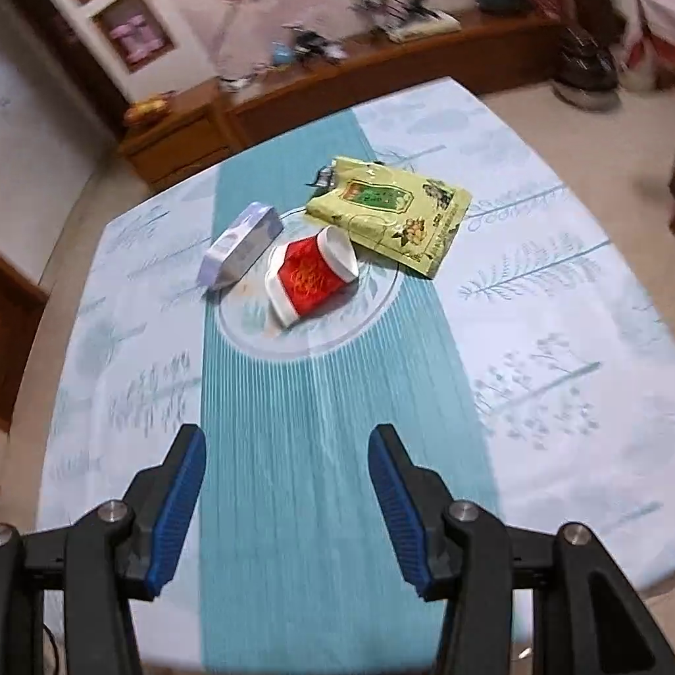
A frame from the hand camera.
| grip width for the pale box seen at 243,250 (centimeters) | 4.8 |
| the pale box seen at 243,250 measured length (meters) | 0.116 |
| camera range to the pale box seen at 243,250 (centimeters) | 41.7 |
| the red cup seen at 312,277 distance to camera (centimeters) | 35.0 |
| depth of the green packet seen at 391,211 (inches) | 13.9 |
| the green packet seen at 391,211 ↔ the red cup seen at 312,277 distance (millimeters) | 98 |
